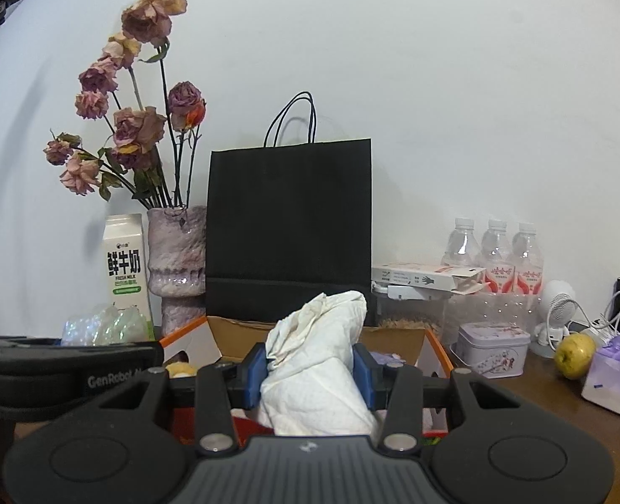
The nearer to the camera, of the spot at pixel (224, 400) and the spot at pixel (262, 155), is the spot at pixel (224, 400).
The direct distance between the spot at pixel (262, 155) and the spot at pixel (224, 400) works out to 42.0 cm.
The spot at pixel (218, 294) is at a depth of 46.7 cm.
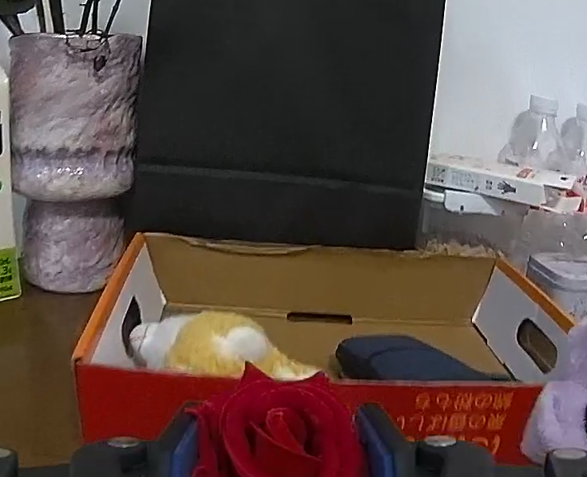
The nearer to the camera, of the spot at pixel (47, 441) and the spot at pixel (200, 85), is the spot at pixel (47, 441).
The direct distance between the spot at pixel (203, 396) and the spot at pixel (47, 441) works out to 11.8 cm.
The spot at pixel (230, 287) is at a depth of 52.1 cm.
